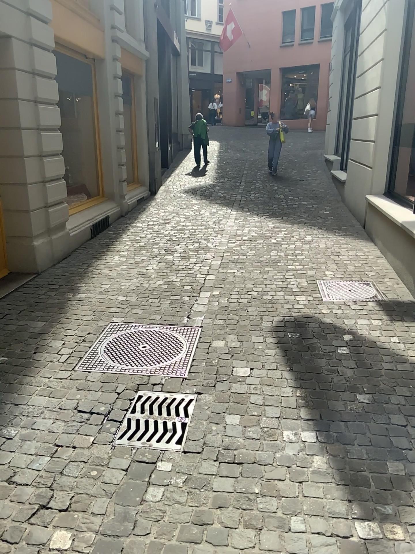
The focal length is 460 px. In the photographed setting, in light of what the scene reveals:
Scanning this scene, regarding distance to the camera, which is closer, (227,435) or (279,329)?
(227,435)

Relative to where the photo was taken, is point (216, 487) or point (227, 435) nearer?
point (216, 487)

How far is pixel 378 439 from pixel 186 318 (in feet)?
6.66

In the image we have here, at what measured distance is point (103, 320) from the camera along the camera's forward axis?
3979mm

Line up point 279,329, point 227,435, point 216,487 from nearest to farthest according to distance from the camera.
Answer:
1. point 216,487
2. point 227,435
3. point 279,329

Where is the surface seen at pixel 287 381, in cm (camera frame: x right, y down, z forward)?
(54, 73, 305)

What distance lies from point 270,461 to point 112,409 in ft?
3.27

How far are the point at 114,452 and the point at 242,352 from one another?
1.34 m

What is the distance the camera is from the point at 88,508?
2023 mm

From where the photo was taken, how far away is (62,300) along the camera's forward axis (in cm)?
438

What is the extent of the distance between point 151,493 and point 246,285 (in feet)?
9.43

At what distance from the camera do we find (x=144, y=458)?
2354 mm

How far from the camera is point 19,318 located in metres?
3.99

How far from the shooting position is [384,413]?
2672 millimetres

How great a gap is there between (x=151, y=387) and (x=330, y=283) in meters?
2.44

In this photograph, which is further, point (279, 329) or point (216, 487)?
point (279, 329)

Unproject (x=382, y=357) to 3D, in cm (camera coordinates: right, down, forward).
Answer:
(127, 62, 331)

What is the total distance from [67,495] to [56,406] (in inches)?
29.7

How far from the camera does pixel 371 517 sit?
6.43 ft

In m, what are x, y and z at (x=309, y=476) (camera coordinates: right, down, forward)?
(0.49, 0.99, 2.21)

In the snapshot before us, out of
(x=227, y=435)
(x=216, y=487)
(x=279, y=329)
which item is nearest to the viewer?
(x=216, y=487)

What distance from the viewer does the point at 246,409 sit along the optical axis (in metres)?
2.76

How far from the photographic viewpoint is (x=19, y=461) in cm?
231
